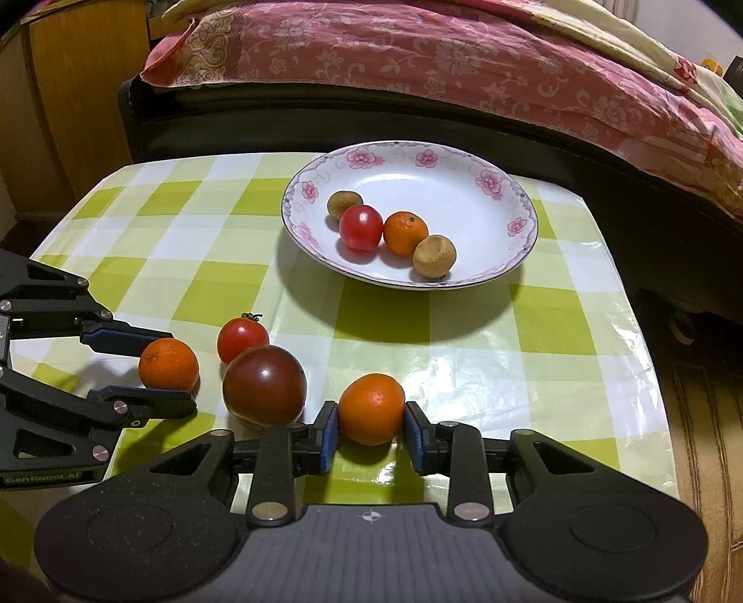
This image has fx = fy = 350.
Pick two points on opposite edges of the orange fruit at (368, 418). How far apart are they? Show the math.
True span ≈ 3.1 cm
Opposite edges: (364, 445), (377, 373)
Span in the image = √((377 − 364)² + (445 − 373)²) = 73 px
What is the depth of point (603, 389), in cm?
17.4
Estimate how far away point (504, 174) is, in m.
0.251
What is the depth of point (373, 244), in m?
0.221
